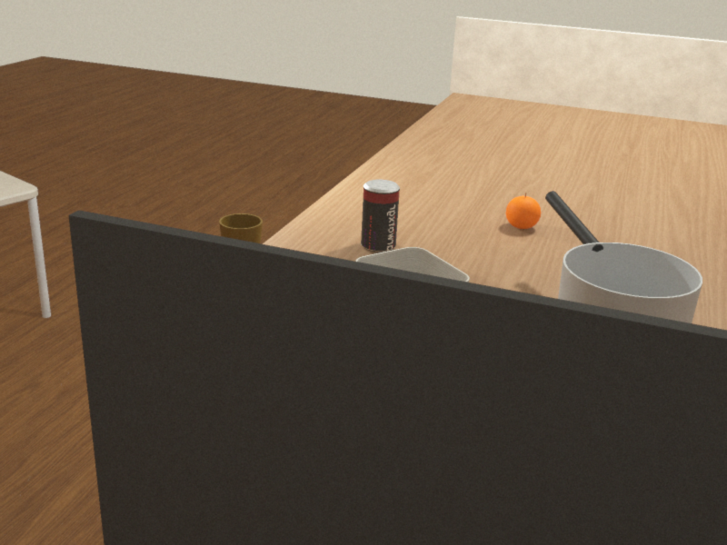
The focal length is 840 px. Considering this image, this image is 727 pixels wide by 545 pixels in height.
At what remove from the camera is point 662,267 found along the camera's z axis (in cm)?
131.4

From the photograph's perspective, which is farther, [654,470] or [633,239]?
[633,239]

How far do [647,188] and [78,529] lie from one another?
1548mm

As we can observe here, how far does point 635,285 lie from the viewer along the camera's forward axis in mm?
1350

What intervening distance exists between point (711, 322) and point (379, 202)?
591mm

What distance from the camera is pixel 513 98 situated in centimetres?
276.7

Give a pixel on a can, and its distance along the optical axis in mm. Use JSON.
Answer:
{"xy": [380, 215], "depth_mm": 1515}

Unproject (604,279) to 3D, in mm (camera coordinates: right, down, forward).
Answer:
(391, 11, 1357)

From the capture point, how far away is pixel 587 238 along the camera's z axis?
1346 mm

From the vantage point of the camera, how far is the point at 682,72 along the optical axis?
2565 millimetres

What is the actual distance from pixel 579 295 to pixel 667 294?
0.648 ft

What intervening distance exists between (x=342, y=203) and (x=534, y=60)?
121.7cm

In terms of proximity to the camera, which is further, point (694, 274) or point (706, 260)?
point (706, 260)

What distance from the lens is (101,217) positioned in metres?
1.022

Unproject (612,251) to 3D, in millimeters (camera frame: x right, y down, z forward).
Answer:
(398, -34, 1338)

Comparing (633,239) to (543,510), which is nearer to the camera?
(543,510)

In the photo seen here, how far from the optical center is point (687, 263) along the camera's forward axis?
1.271m

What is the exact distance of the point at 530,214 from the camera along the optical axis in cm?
165.3
